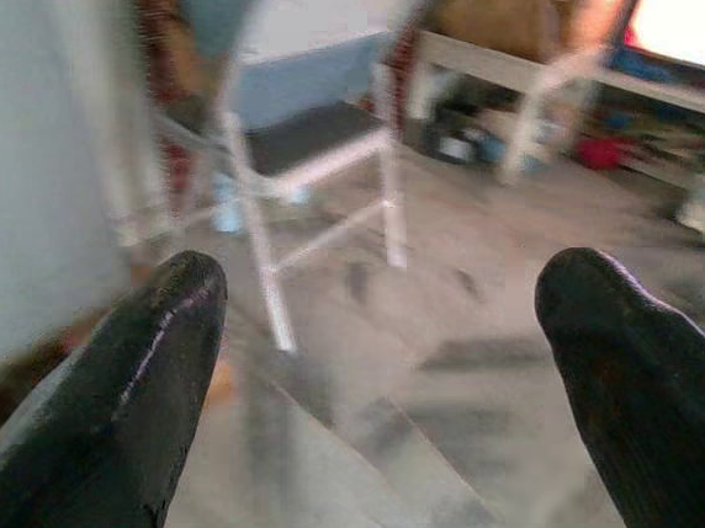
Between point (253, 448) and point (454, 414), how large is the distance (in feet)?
1.250

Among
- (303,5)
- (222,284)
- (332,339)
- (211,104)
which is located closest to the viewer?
(222,284)

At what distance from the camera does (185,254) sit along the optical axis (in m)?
0.091

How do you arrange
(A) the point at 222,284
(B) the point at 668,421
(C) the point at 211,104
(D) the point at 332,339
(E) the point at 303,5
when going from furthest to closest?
(D) the point at 332,339 → (C) the point at 211,104 → (E) the point at 303,5 → (A) the point at 222,284 → (B) the point at 668,421

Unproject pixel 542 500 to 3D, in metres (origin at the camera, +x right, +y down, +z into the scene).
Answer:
(0.325, 0.404, 0.848)

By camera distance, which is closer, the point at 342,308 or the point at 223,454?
the point at 223,454

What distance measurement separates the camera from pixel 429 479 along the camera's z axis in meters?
0.861

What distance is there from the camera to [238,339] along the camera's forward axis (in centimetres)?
106.2

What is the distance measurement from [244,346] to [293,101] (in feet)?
1.666

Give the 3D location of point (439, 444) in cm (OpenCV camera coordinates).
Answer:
(15.9, 33.1, 90.7)

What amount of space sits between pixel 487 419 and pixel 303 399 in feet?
1.162

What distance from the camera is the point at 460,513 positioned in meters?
0.824

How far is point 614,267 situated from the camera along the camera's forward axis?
8.7cm

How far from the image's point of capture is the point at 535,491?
33.74 inches

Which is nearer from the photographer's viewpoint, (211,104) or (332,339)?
(211,104)

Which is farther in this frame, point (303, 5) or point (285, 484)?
point (285, 484)

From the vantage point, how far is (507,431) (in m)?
0.936

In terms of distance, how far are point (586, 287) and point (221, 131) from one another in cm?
83.2

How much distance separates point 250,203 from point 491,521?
672mm

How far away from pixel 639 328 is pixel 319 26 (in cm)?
82.0

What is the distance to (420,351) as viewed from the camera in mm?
1067

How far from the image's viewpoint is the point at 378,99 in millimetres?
1078

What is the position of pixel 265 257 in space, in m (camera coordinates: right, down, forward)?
(-0.162, -0.011, 0.928)
